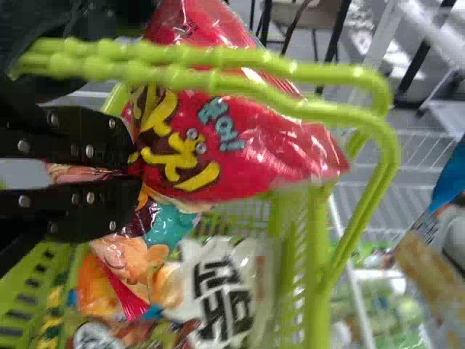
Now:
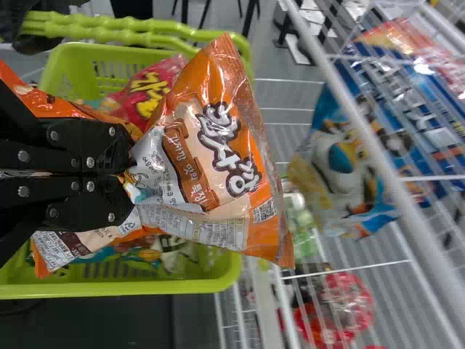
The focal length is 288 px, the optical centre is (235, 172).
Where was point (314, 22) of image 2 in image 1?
[398, 65]
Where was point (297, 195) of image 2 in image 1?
[400, 275]
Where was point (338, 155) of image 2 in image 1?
out of view
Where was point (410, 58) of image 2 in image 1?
out of view
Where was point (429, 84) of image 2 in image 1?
out of view
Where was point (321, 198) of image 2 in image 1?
out of view
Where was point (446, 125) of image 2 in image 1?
out of view
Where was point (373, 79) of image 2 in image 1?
out of view
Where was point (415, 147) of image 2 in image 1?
out of view
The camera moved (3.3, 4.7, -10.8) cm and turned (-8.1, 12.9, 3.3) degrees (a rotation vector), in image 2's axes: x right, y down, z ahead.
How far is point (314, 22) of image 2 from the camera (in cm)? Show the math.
Same point in image 1: (398, 65)
Lens distortion: small
Corrected for the turn = (398, 65) rotated by (8.1, -12.9, -3.3) degrees = (321, 21)
Shift in x = 321 - 314 = 7 px, too small to triangulate
Depth by eye: about 248.6 cm
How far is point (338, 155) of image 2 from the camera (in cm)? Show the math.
Same point in image 1: out of view, so can't triangulate
Depth by eye: about 44.6 cm
